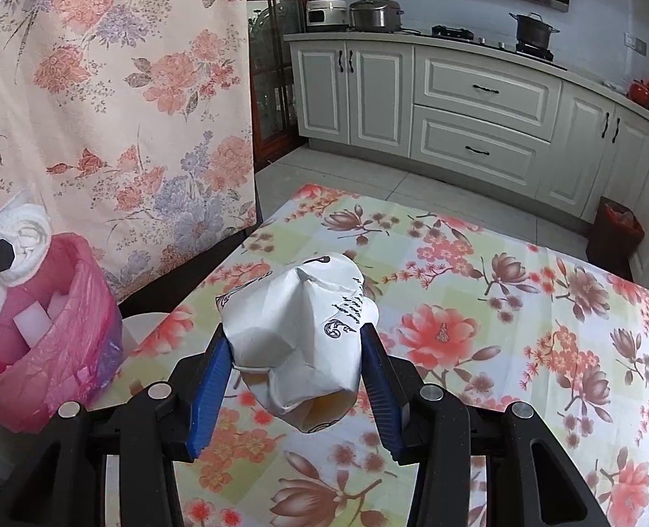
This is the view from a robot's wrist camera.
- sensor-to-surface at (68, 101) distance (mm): 281
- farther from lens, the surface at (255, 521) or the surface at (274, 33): surface at (274, 33)
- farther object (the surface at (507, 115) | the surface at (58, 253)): surface at (507, 115)
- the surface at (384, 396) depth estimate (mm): 83
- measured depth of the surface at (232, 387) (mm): 247
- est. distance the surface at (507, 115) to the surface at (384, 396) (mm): 1567
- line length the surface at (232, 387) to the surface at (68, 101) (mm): 427
